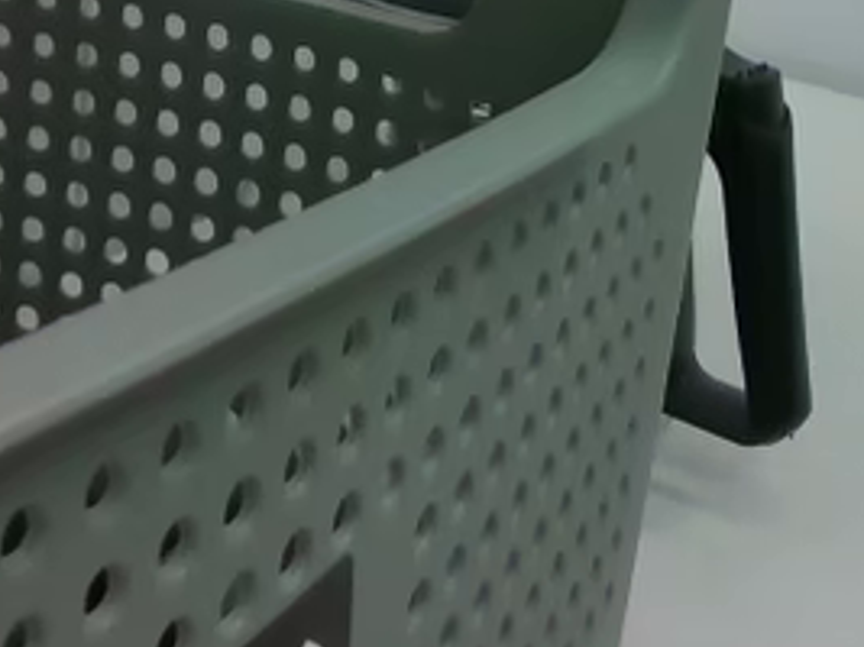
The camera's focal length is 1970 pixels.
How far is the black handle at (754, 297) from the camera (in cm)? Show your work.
Physical span ~ 8.4 cm
Edge pixels: (732, 440), (785, 101)
Span in pixels = sqrt((785 - 732)**2 + (440 - 101)**2) = 343 px
Distance = focal length * physical span / span in pixels = 1970 * 8.4 / 343 = 48.2 cm
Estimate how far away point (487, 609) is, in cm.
26.1
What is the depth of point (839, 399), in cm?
55.8
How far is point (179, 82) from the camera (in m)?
0.40
